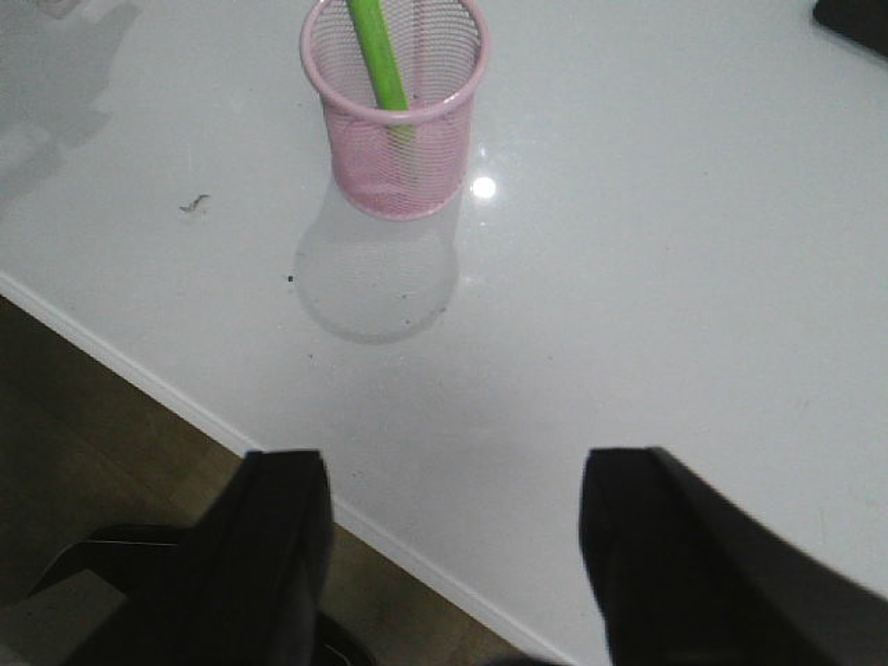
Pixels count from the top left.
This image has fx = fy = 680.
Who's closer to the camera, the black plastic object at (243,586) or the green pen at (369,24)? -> The black plastic object.
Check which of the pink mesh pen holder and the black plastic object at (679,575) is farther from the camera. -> The pink mesh pen holder.
